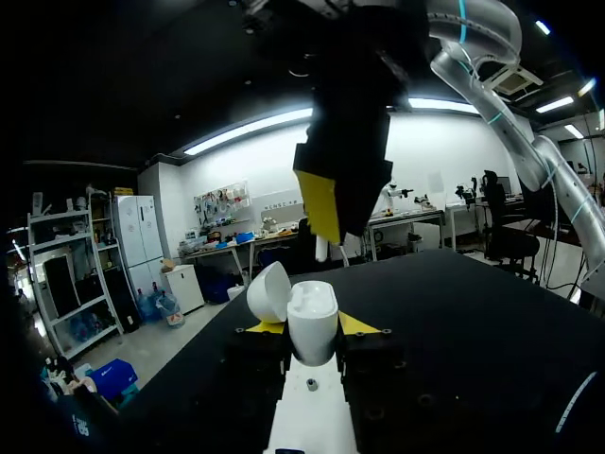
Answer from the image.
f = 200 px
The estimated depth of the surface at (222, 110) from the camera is 2.51 metres.
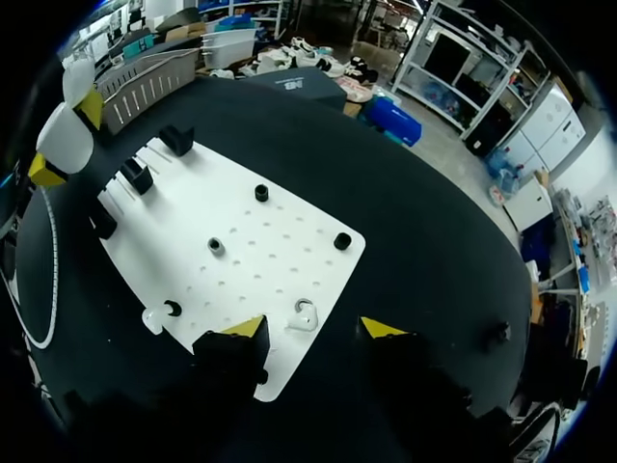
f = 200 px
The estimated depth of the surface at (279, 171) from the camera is 0.20 metres.
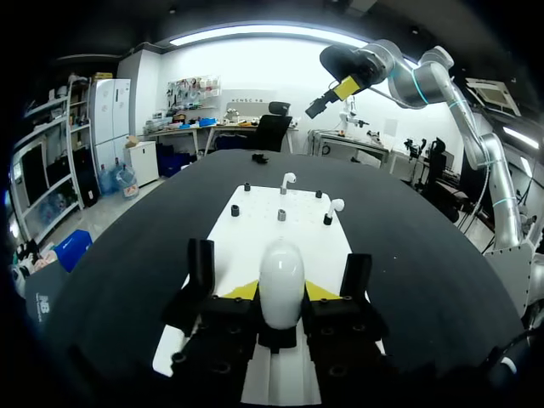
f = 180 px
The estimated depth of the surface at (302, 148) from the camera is 2.92 metres.
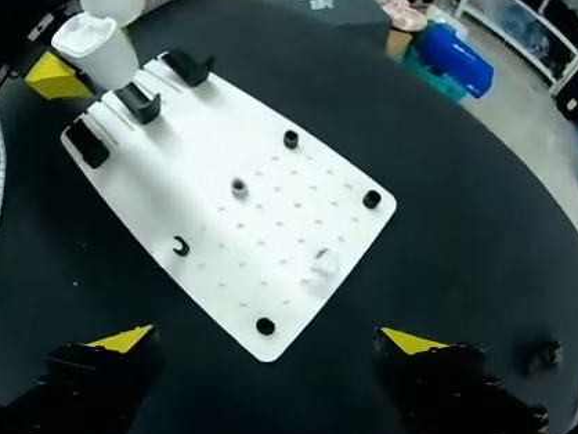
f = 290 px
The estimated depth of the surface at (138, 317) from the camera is 0.18 metres.
